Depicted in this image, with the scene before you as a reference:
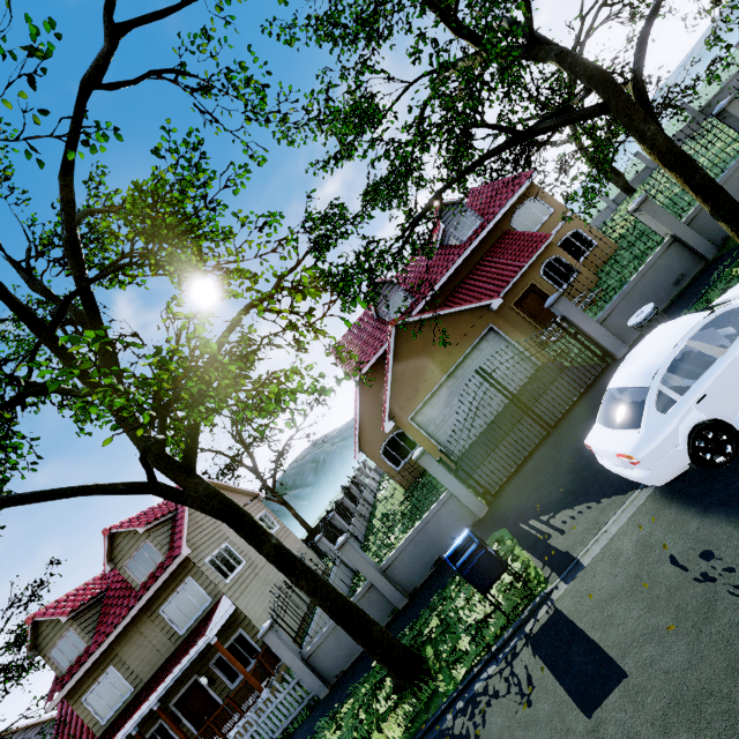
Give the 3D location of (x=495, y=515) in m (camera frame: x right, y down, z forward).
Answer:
(3.29, 3.80, 9.62)

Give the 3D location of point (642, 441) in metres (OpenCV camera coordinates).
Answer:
(3.95, 1.04, 5.34)

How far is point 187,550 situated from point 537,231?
23634 mm

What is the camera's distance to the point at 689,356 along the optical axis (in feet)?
18.5

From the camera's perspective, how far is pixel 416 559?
1045cm

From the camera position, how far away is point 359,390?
21.2 metres

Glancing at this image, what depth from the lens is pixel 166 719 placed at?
1336 centimetres

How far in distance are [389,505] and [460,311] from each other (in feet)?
41.8

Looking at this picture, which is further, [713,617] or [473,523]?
[473,523]

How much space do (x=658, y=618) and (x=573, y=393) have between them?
300 inches

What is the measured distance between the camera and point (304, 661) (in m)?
10.5

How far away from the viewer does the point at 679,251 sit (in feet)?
34.3

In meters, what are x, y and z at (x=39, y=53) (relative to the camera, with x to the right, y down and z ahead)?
(-3.83, -3.67, 4.29)

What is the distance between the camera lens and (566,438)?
948 centimetres

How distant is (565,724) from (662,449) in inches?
145

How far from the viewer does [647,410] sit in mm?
5441

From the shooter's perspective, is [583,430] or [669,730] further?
[583,430]

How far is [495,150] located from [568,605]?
1072 centimetres

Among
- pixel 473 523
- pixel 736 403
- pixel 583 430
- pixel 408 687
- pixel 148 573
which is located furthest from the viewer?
pixel 148 573

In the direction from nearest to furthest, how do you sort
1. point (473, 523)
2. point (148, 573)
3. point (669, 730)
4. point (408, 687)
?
point (669, 730) < point (408, 687) < point (473, 523) < point (148, 573)

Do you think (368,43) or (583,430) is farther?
(368,43)

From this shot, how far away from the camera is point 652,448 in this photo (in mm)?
5266

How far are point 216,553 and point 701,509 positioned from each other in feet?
58.4
